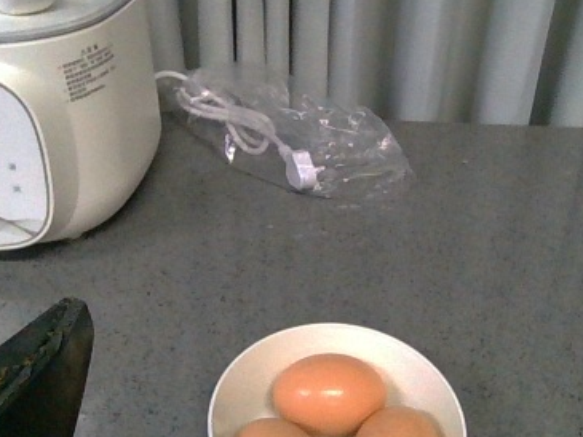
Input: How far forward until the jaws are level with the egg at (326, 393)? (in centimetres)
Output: 13.9 centimetres
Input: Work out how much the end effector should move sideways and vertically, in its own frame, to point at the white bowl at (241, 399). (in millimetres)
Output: Left by 31 millimetres and down by 183 millimetres
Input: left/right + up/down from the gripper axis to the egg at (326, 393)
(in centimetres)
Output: Right by 1.1 centimetres and down by 17.6 centimetres
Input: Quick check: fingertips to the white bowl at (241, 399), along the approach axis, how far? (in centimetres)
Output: 14.1 centimetres
